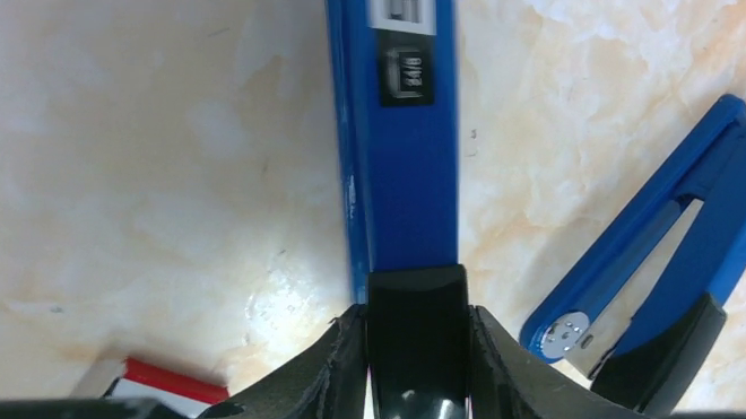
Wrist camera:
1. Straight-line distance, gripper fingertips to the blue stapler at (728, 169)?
The fingertips are 15.4 cm from the blue stapler at (728, 169).
